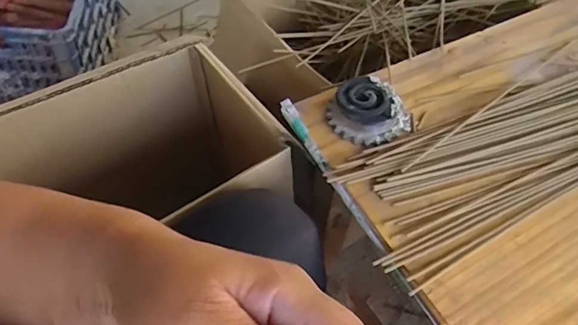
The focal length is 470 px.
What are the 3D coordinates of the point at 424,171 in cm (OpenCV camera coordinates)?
(13.8, 0.9, 47.9)

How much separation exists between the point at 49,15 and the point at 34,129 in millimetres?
584

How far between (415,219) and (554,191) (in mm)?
148

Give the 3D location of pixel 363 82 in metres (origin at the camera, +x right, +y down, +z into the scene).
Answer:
(0.083, -0.089, 0.524)

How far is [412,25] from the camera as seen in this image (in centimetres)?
72.8

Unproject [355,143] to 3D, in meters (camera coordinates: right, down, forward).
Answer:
(0.072, -0.020, 0.510)

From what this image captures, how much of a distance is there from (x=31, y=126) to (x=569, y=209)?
2.187ft

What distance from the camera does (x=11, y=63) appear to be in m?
0.962

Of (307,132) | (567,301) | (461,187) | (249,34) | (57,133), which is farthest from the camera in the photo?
(249,34)

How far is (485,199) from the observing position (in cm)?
46.6

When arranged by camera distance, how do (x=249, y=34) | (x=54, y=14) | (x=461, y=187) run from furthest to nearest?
(x=54, y=14)
(x=249, y=34)
(x=461, y=187)

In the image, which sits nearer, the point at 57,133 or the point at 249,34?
the point at 57,133

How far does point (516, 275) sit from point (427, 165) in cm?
13.1

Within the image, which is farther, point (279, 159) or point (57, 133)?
point (57, 133)

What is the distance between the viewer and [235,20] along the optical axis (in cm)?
74.4

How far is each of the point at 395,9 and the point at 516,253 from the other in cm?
43.3

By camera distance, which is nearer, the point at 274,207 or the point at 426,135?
the point at 274,207

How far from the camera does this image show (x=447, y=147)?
0.495 m

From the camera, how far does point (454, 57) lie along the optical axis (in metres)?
0.595

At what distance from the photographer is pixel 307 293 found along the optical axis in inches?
6.26

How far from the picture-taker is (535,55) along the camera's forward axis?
59.4cm

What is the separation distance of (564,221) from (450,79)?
209mm

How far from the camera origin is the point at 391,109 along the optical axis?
1.647 feet
